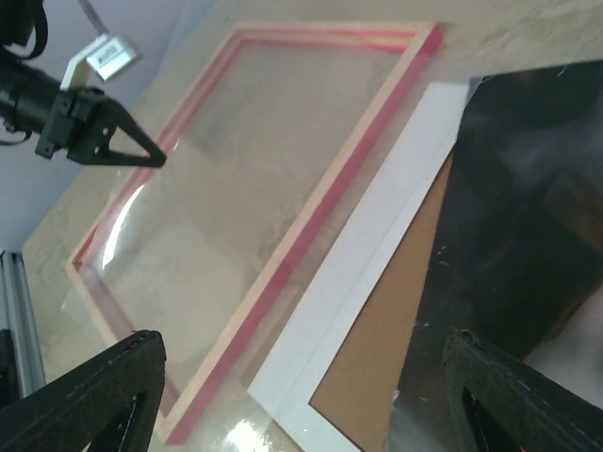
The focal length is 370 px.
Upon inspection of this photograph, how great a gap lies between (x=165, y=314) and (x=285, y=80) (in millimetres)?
304

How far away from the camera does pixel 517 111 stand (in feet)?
0.892

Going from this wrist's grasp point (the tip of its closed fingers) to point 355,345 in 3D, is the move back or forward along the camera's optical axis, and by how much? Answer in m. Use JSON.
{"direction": "forward", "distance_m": 0.166}

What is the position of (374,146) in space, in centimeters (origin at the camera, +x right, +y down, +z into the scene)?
(6.6, -7.0, 33.3)

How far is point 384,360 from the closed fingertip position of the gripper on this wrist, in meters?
0.171

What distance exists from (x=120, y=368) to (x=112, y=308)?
40.7 centimetres

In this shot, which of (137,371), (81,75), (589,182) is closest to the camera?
(137,371)

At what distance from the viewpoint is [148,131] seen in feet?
1.938

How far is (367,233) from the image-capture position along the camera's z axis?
295 millimetres

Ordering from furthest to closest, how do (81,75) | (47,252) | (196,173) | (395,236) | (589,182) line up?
(47,252) > (196,173) > (81,75) > (395,236) > (589,182)

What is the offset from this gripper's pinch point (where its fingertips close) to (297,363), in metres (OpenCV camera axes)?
(-0.004, 0.072, 0.183)

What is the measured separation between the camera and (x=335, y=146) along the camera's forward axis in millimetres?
359

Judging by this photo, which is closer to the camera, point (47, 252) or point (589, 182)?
point (589, 182)

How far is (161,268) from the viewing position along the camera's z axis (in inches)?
16.54

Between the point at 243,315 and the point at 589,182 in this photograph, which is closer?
the point at 589,182

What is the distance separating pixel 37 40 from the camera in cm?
34.4

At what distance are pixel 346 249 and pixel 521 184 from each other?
0.436ft

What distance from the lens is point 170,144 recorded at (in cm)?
53.3

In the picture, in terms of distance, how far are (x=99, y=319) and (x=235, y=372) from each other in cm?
20.0

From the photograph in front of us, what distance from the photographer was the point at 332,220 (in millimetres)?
322

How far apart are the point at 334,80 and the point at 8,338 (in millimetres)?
581

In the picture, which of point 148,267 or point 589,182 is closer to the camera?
point 589,182

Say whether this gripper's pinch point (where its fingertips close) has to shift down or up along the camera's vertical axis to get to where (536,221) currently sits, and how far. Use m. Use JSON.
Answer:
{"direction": "up", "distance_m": 0.035}

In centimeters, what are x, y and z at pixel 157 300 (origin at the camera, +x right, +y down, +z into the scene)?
(-15.7, 8.4, 40.1)

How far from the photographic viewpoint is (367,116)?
330 millimetres

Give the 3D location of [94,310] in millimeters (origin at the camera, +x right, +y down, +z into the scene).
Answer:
(-239, 100, 422)

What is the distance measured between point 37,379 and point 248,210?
1.166ft
